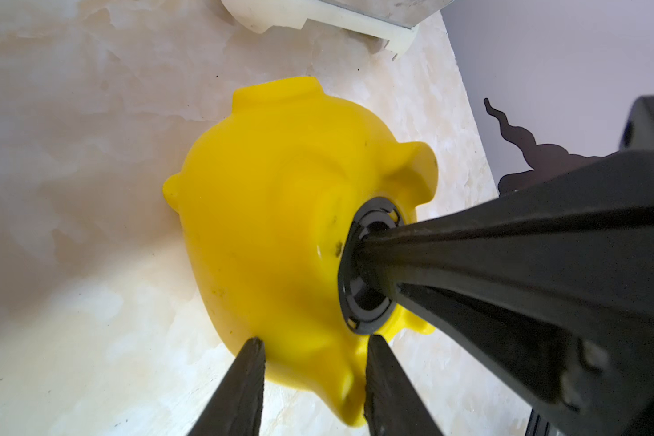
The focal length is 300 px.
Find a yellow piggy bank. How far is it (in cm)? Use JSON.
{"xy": [271, 187], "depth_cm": 9.0}
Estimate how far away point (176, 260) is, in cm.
15.4
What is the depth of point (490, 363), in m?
0.093
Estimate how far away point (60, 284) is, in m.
0.125
